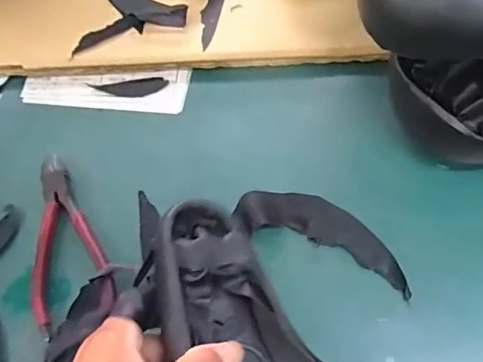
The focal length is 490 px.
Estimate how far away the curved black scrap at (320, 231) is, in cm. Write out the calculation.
Edge pixels: (234, 210), (407, 283)
Real span: about 14.6 cm
Span in pixels = sqrt((407 - 234)^2 + (283 - 210)^2) = 188 px
Depth = focal length * real span / span in pixels = 490 * 14.6 / 188 = 38.1 cm
